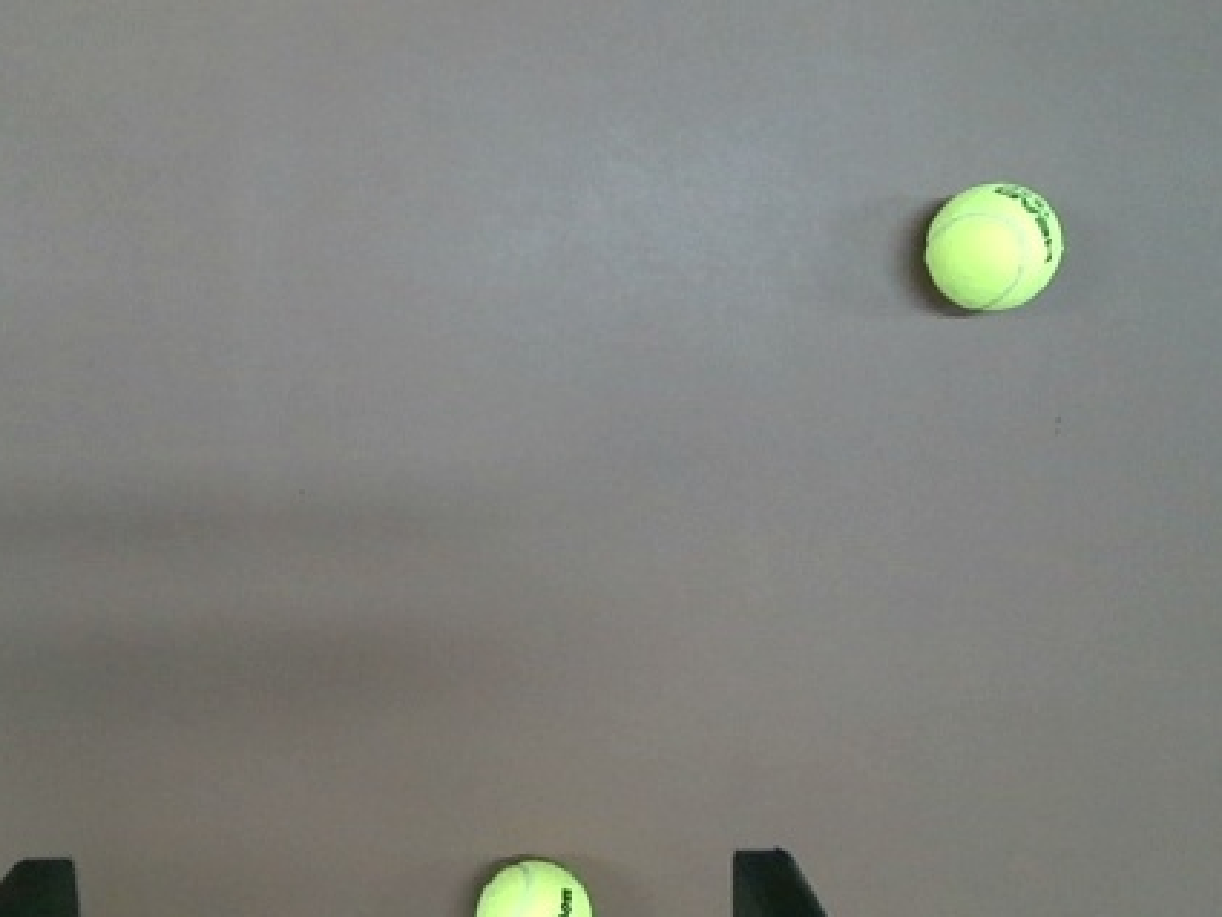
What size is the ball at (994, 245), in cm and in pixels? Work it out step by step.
Real size ~ 6.5 cm
Opposite edges: (994, 185), (994, 311)
Apparent size = 311 - 185 = 126 px
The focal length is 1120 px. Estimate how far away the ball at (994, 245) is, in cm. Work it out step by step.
Depth = focal length * real size / apparent size = 1120 * 6.5 / 126 = 57.8 cm
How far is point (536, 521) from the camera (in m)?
0.644
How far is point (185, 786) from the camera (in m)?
0.665
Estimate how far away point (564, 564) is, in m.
0.646
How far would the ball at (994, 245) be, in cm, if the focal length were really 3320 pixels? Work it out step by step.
Depth = focal length * real size / apparent size = 3320 * 6.5 / 126 = 171.3 cm
